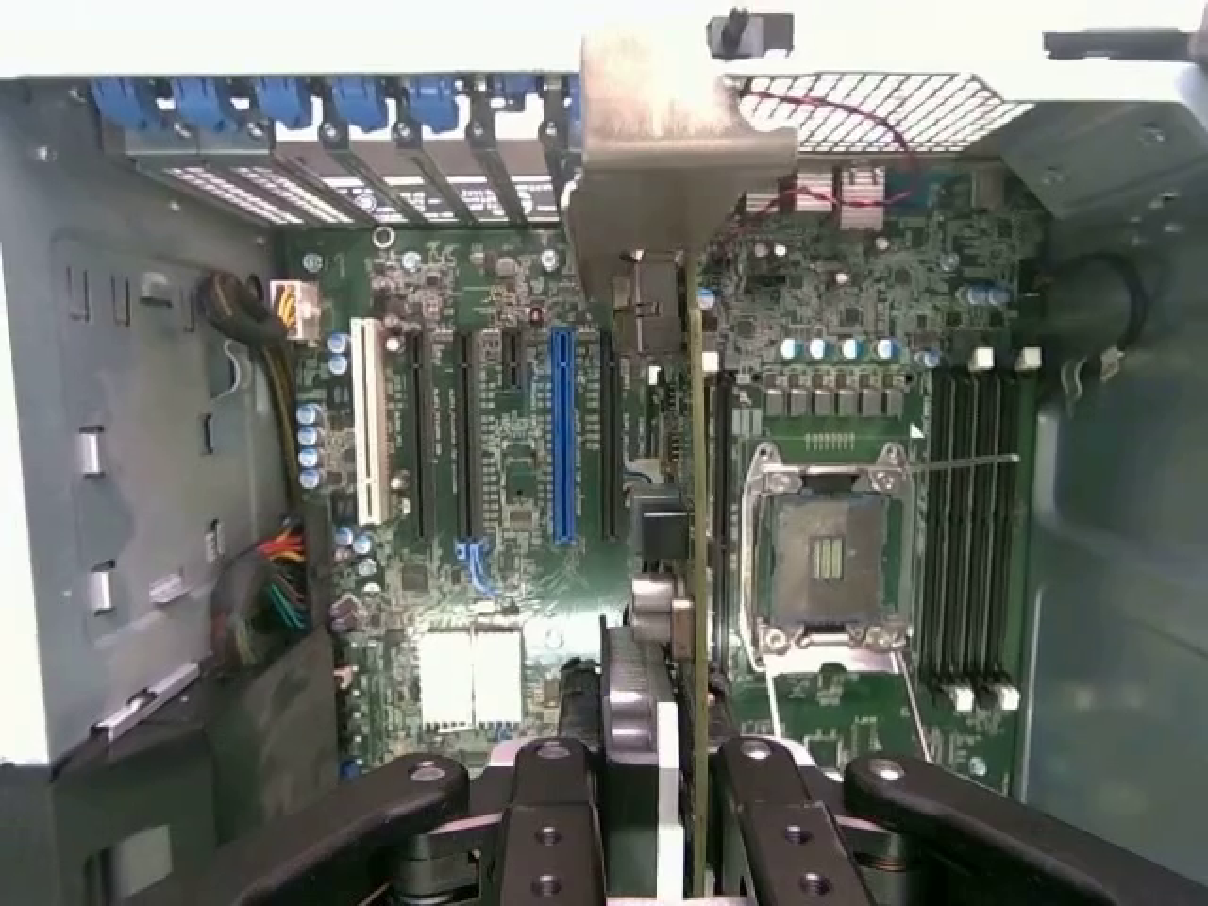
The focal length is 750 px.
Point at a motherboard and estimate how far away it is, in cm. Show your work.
Position in the image: (487, 433)
Edge pixels: (301, 456), (1027, 481)
Apparent size = √((1027 - 301)² + (481 - 456)²) = 726 px
Real size ≈ 31.5 cm
Distance from the camera = focal length · real size / apparent size = 750 · 31.5 / 726 = 32.5 cm
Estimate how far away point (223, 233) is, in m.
0.274
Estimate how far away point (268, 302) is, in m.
0.311
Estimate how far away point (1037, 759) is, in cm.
32.5
